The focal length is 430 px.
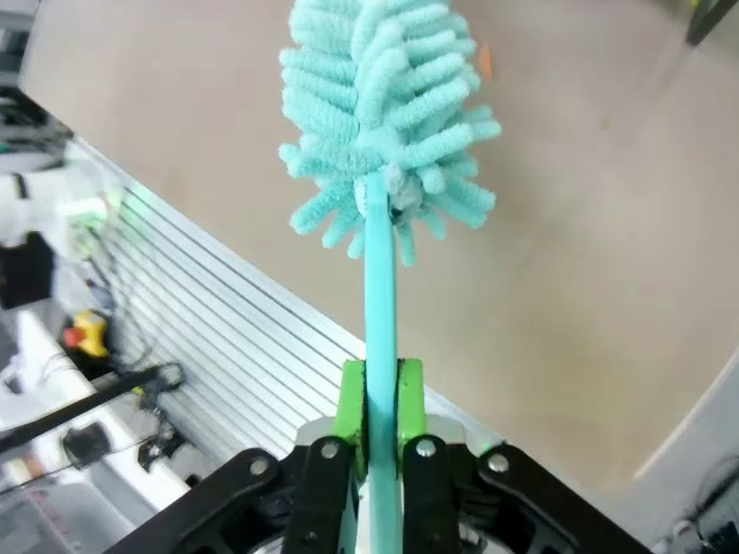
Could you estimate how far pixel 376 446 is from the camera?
0.126 meters

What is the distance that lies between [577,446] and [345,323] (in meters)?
0.263

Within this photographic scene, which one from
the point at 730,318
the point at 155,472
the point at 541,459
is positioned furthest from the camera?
the point at 155,472

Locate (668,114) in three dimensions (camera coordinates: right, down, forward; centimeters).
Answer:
(24.5, -13.5, 27.6)

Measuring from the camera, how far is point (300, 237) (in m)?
0.434

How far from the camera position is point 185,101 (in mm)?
451

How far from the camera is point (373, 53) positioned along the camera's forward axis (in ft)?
0.461

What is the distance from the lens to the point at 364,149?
14.8cm

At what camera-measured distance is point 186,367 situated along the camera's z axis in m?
0.741

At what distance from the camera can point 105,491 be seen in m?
0.807

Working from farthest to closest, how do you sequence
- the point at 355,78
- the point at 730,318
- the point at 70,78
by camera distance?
the point at 70,78 → the point at 730,318 → the point at 355,78

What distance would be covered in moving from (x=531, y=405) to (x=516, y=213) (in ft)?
0.583

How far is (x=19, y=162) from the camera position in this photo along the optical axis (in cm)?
167.9

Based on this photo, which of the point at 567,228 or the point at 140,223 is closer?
the point at 567,228

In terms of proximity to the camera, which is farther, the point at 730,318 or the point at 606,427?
the point at 606,427

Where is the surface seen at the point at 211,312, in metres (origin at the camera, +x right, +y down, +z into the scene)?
(-0.265, 0.059, 0.688)

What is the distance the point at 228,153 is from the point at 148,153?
5.54 inches

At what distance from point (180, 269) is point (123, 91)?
32.3 centimetres

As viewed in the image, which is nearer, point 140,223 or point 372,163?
point 372,163

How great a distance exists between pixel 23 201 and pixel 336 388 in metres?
0.642

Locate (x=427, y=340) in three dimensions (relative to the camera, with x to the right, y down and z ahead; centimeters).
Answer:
(5.4, 5.9, 39.9)

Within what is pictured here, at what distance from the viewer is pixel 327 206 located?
0.539ft

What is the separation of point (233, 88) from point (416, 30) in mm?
342
